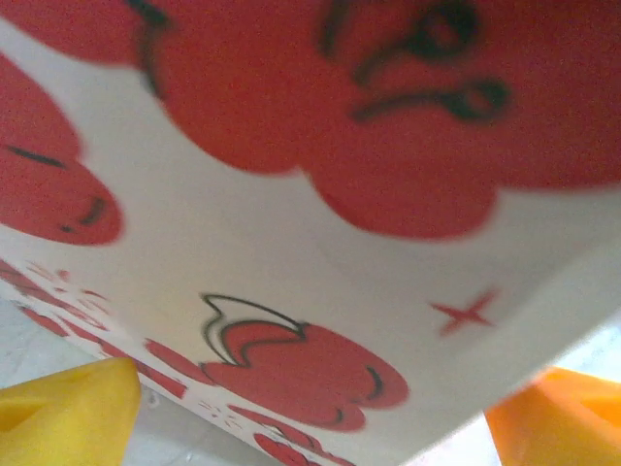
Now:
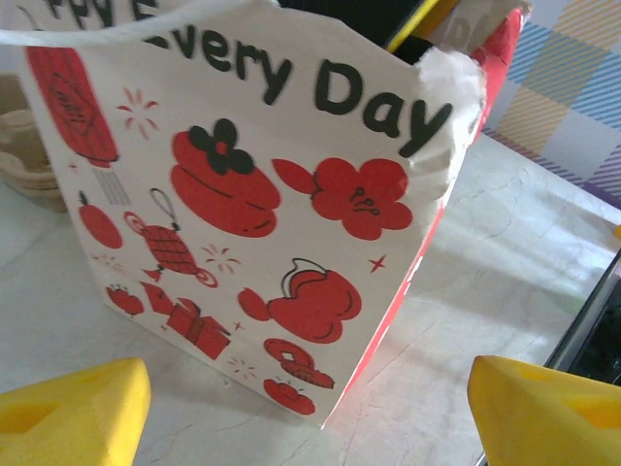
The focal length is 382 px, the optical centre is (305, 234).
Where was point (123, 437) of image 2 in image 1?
on the gripper
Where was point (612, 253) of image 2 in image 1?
out of view
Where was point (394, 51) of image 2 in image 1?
moved
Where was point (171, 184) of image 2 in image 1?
out of view
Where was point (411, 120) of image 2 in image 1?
moved
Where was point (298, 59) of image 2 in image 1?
moved
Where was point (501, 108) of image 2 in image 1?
out of view
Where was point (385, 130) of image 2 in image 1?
moved
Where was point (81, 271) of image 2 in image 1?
out of view
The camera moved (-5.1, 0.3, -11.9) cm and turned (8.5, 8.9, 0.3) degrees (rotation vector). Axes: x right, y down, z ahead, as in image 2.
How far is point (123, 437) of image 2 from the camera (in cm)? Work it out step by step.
In image 1: it moves with the camera, so can't triangulate
Estimated depth ~ 8.2 cm
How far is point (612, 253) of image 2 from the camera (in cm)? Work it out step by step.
In image 1: out of view, so can't triangulate
Estimated depth ~ 48.2 cm
